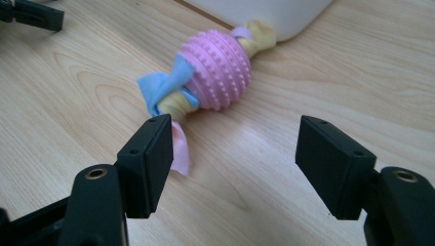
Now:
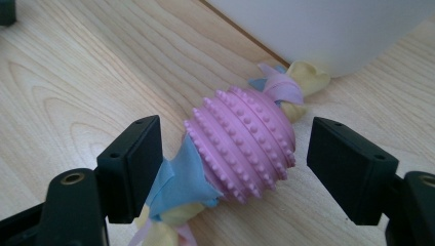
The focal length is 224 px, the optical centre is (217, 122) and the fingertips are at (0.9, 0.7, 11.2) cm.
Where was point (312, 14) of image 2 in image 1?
out of view
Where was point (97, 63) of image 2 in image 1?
[117, 49]
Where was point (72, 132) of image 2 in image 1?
[96, 91]
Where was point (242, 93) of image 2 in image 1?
[217, 33]
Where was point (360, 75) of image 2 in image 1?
[304, 41]
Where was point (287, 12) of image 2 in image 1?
out of view
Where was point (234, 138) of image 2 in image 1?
[213, 55]
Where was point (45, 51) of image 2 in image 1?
[80, 45]
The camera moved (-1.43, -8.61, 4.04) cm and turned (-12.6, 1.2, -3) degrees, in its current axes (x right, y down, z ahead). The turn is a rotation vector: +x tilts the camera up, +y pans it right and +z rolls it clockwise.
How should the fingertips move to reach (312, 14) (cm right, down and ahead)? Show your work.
Match in image 1: out of view, so can't triangulate
Depth ≈ 10.2 cm
Right of the camera = (x − centre x) × depth ÷ focal length = (312 − 217) × 10.2 ÷ 224 = 4.3 cm
Down from the camera = (y − centre y) × depth ÷ focal length = (14 − 122) × 10.2 ÷ 224 = -4.9 cm
From the fingertips = (right, down, depth) − fingertips = (4.3, -4.9, 10.2) − (0.9, 0.7, 11.2) = (3.4, -5.6, -1.0) cm
Between the fingers? no
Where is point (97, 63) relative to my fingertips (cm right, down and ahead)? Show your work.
Match in image 1: (117, 49)
Lens distortion: small
Corrected for the turn = (117, 49) rotated by (12.6, -1.2, 3) degrees = (106, -18)
Parallax in y = -18 − 63 = -81 px
Pixels from centre = -18 − 122 = -140 px
Depth = (focal length × move down − pixels from centre × move ahead) ÷ parallax = (224 × (-8.61) − (-140) × 4.04) ÷ (-81) = (-1928.64 − (-565.6)) ÷ (-81) = -1363.04 ÷ (-81) = 16.8 cm
Right of the camera = (x − centre x) × depth ÷ focal length = (97 − 217) × 16.8 ÷ 224 = -9.0 cm
Down from the camera = (y − centre y) × depth ÷ focal length = (63 − 122) × 16.8 ÷ 224 = -4.4 cm
From the fingertips = (right, down, depth) − fingertips = (-9.0, -4.4, 16.8) − (0.9, 0.7, 11.2) = (-9.9, -5.1, 5.6) cm
Between the fingers? no
